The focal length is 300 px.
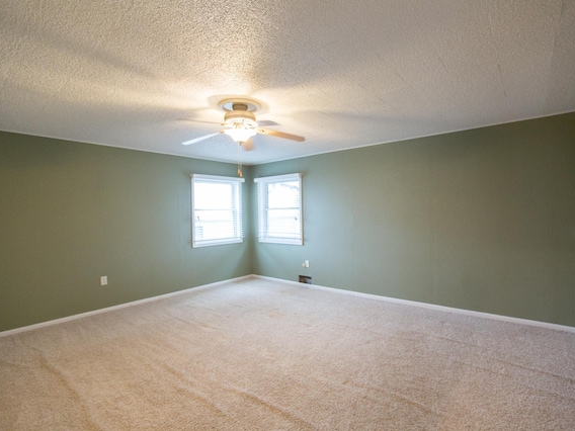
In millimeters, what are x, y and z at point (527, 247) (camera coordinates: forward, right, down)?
(3357, 2804, 371)

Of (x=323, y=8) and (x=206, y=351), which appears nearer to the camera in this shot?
(x=323, y=8)

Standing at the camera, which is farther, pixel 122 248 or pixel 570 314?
pixel 122 248

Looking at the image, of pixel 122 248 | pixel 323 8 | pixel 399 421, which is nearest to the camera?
pixel 323 8

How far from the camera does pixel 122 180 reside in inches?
182

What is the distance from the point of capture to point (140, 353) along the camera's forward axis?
3038 mm

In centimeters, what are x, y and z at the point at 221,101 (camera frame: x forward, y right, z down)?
(273, -59, -102)

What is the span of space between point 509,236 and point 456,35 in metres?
2.77

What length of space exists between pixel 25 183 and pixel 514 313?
6.12 m

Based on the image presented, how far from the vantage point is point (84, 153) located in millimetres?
4272

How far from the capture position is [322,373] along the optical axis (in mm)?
2529

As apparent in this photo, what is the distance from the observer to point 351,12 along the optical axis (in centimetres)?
152

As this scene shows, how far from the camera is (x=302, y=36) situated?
1.73m

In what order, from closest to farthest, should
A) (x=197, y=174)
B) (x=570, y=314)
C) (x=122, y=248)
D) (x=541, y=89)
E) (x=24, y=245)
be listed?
(x=541, y=89) → (x=570, y=314) → (x=24, y=245) → (x=122, y=248) → (x=197, y=174)

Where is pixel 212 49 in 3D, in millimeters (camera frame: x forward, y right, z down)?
(1868, -458, -1023)

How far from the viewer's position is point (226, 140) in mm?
4175

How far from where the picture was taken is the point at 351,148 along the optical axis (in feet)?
15.9

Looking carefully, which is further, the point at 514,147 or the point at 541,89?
the point at 514,147

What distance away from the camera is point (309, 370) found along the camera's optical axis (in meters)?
2.59

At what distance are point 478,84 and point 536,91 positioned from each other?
2.15 ft

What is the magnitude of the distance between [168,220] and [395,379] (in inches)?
164

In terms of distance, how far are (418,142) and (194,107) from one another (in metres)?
3.00

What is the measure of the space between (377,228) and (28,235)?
4629 mm
